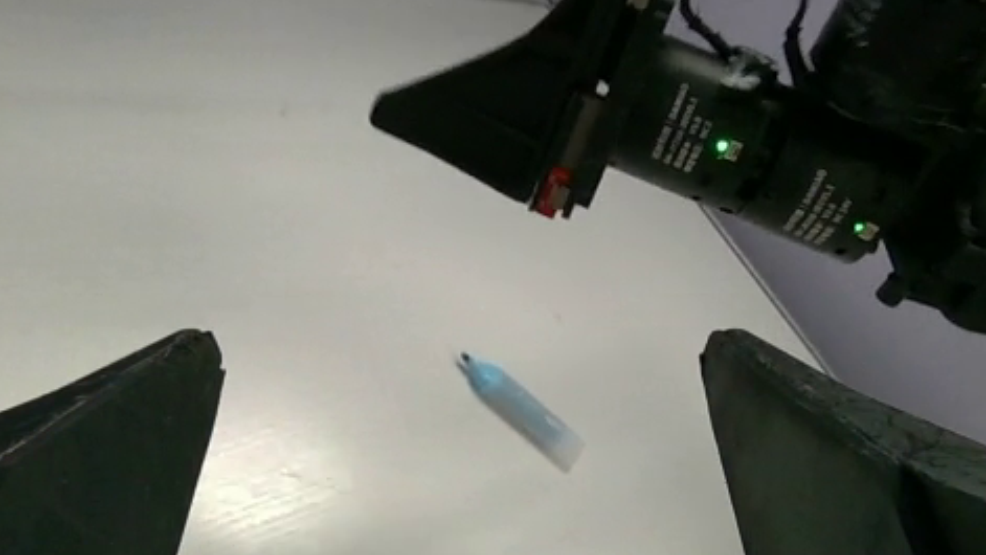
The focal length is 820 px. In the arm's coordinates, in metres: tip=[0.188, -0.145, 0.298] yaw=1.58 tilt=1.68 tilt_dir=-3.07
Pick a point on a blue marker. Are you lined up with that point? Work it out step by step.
Blue marker: at (493, 384)
Where the gripper would land if it went straight down: below the picture
Offset right in the picture ≈ 0.170 m
Offset up in the picture ≈ 0.243 m
Picture right, in the arm's axes = (cos(yaw), sin(yaw)) = (cos(1.58), sin(1.58)) = (-0.009, 1.000)
Picture up, in the arm's axes = (-sin(yaw), cos(yaw)) = (-1.000, -0.009)
Move = offset right * picture right + offset up * picture up = 0.170 * (-0.009, 1.000) + 0.243 * (-1.000, -0.009) = (-0.245, 0.168) m
Target = tip + move = (0.188, -0.145) + (-0.245, 0.168) = (-0.057, 0.023) m
Distance to move = sqrt((-0.245)^2 + 0.168^2) = 0.297 m
Lined up (within 0.02 m)? 0.297 >= 0.02, so no
